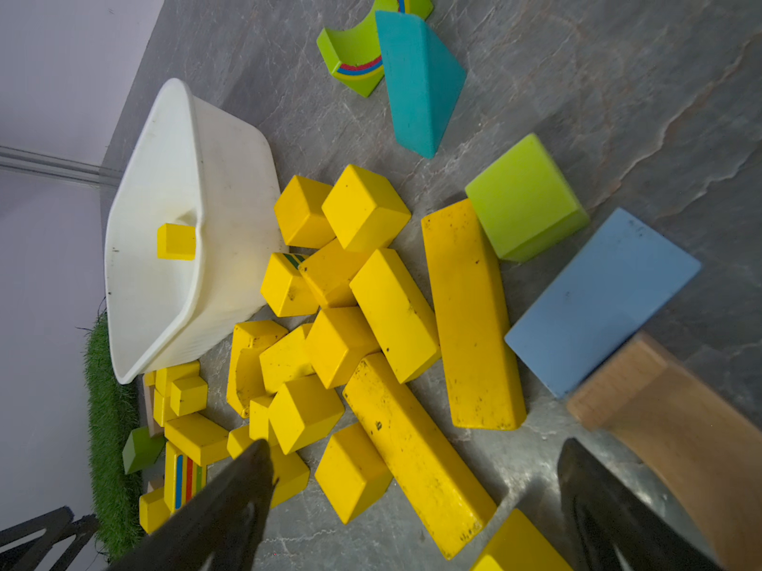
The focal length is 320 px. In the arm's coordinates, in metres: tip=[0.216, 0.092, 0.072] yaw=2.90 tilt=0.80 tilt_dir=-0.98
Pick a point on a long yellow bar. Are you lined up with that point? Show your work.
Long yellow bar: pixel (417, 455)
Where the gripper would land if lowered straight down: (483, 412)
Offset right in the image ~ -0.034 m
Offset up in the image ~ -0.027 m
Image right, in the arm's axes = (cos(yaw), sin(yaw)) = (cos(2.90), sin(2.90)) = (-0.971, 0.239)
Image up, in the arm's axes = (-sin(yaw), cos(yaw)) = (-0.239, -0.971)
Move = offset right * image right + offset up * image up = -0.034 * (-0.971, 0.239) + (-0.027) * (-0.239, -0.971) = (0.039, 0.018) m
New position = tip + move = (0.216, 0.092) + (0.039, 0.018) = (0.255, 0.110) m
Length of the move = sqrt(0.039**2 + 0.018**2) = 0.043 m
Lined up (within 0.02 m)? 0.043 >= 0.02, so no
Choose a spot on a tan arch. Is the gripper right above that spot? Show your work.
Tan arch: pixel (694, 446)
Where the gripper would land if lowered straight down: (483, 412)
Offset right in the image ~ 0.067 m
Offset up in the image ~ 0.003 m
Image right, in the arm's axes = (cos(yaw), sin(yaw)) = (cos(2.90), sin(2.90)) = (-0.971, 0.239)
Image up, in the arm's axes = (-sin(yaw), cos(yaw)) = (-0.239, -0.971)
Move = offset right * image right + offset up * image up = 0.067 * (-0.971, 0.239) + 0.003 * (-0.239, -0.971) = (-0.066, 0.013) m
New position = tip + move = (0.216, 0.092) + (-0.066, 0.013) = (0.150, 0.105) m
Length of the move = sqrt((-0.066)**2 + 0.013**2) = 0.067 m
Lined up (within 0.02 m)? 0.067 >= 0.02, so no
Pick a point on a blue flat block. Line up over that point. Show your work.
Blue flat block: pixel (601, 300)
Where the gripper would land if lowered straight down: (483, 412)
Offset right in the image ~ 0.044 m
Offset up in the image ~ 0.044 m
Image right, in the arm's axes = (cos(yaw), sin(yaw)) = (cos(2.90), sin(2.90)) = (-0.971, 0.239)
Image up, in the arm's axes = (-sin(yaw), cos(yaw)) = (-0.239, -0.971)
Move = offset right * image right + offset up * image up = 0.044 * (-0.971, 0.239) + 0.044 * (-0.239, -0.971) = (-0.053, -0.032) m
New position = tip + move = (0.216, 0.092) + (-0.053, -0.032) = (0.163, 0.060) m
Length of the move = sqrt((-0.053)**2 + (-0.032)**2) = 0.062 m
Already lined up (within 0.02 m)? 0.062 >= 0.02, so no
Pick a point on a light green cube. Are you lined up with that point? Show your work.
Light green cube: pixel (527, 198)
Where the gripper would land if lowered straight down: (483, 412)
Offset right in the image ~ 0.025 m
Offset up in the image ~ 0.076 m
Image right, in the arm's axes = (cos(yaw), sin(yaw)) = (cos(2.90), sin(2.90)) = (-0.971, 0.239)
Image up, in the arm's axes = (-sin(yaw), cos(yaw)) = (-0.239, -0.971)
Move = offset right * image right + offset up * image up = 0.025 * (-0.971, 0.239) + 0.076 * (-0.239, -0.971) = (-0.042, -0.068) m
New position = tip + move = (0.216, 0.092) + (-0.042, -0.068) = (0.174, 0.024) m
Length of the move = sqrt((-0.042)**2 + (-0.068)**2) = 0.080 m
Lined up (within 0.02 m)? 0.080 >= 0.02, so no
